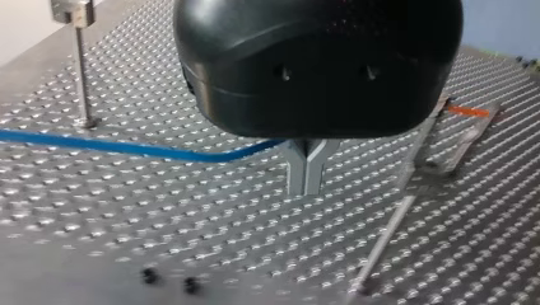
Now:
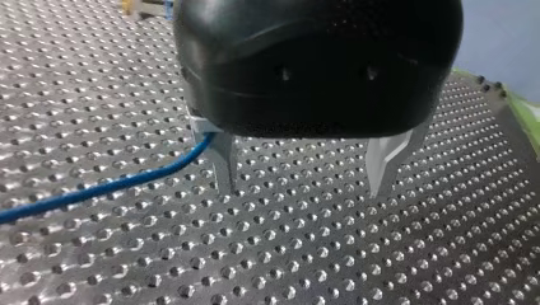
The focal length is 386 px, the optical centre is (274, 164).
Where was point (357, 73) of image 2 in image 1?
on the gripper
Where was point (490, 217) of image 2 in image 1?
out of view
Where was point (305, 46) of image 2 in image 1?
on the gripper
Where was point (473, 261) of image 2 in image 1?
out of view
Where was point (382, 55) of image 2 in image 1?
on the gripper
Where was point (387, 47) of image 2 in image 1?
on the gripper
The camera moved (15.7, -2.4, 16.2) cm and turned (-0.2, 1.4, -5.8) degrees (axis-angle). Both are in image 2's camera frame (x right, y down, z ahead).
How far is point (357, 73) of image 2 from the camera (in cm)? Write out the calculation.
Same point in image 1: it moves with the camera, so can't triangulate
Depth by eye ≈ 8.0 cm
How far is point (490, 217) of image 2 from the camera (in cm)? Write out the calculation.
Same point in image 1: out of view, so can't triangulate
Depth by eye ≈ 36.5 cm
